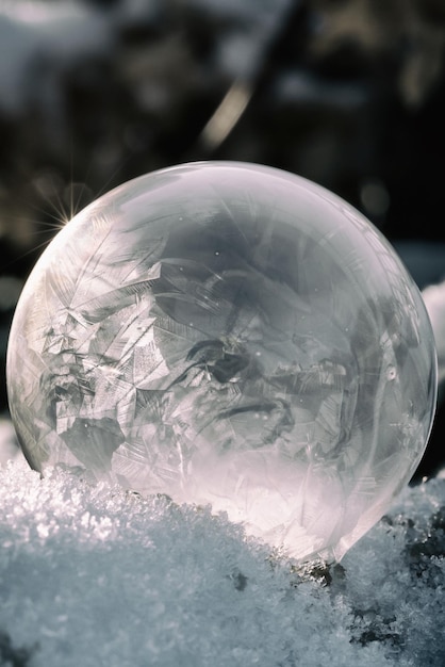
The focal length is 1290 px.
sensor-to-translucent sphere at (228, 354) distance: 20.4 centimetres
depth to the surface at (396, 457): 21.6 centimetres
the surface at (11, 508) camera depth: 19.1 centimetres
